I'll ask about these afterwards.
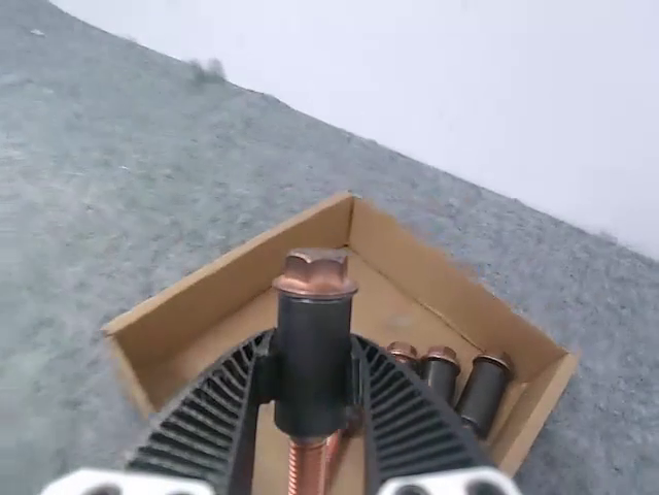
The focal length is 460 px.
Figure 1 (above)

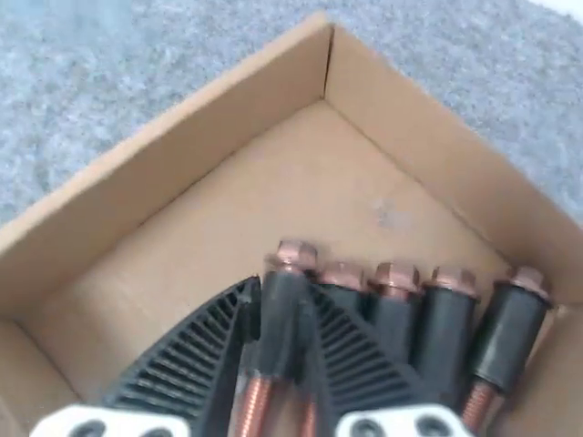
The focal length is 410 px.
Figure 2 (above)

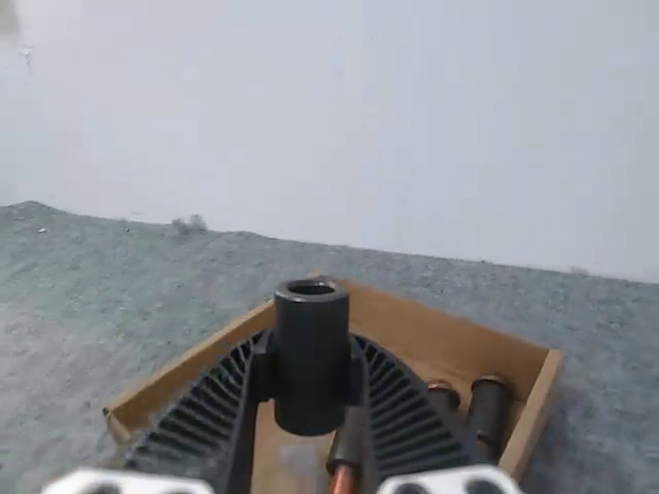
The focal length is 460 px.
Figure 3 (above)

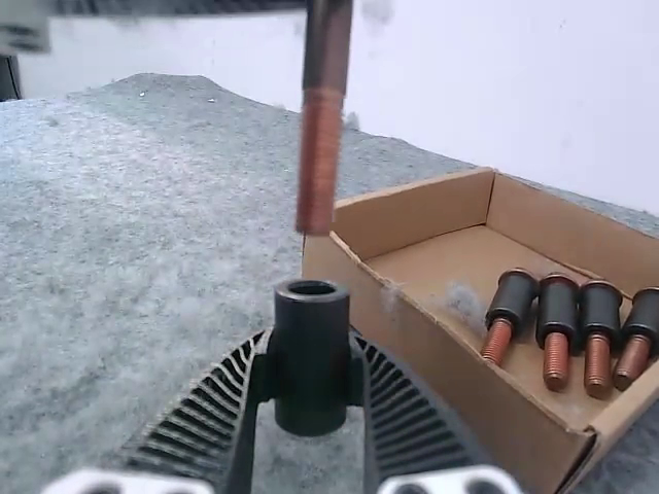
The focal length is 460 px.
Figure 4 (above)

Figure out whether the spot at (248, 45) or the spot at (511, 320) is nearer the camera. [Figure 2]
The spot at (511, 320)
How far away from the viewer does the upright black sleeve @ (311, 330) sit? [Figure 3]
0.109 m
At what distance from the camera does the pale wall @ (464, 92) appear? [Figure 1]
0.330 m
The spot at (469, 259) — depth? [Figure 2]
0.163 m
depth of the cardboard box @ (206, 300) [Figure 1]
0.221 m
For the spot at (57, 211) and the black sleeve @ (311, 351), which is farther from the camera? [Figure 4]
The spot at (57, 211)
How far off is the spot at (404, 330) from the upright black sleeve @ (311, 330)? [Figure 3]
0.168 m
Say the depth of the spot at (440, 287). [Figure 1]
0.252 m
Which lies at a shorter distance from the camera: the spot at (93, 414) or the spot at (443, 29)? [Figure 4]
The spot at (93, 414)
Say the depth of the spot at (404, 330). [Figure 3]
0.269 m
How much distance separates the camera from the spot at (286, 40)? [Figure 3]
0.364 m
